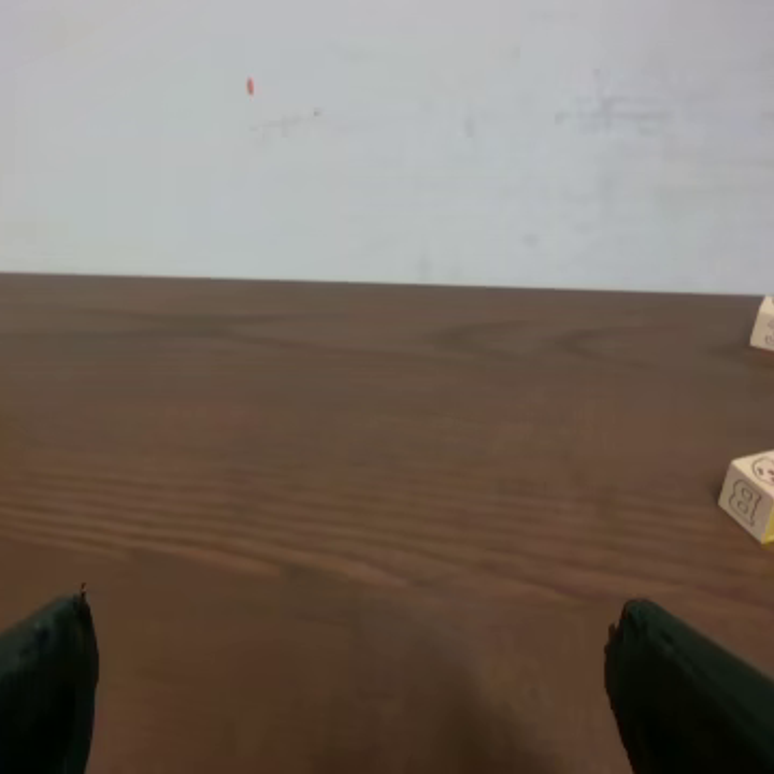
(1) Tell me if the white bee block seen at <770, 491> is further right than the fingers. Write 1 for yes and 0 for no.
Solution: 1
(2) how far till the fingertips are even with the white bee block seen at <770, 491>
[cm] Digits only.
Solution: 19.9
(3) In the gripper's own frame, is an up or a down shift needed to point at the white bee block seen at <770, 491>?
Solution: down
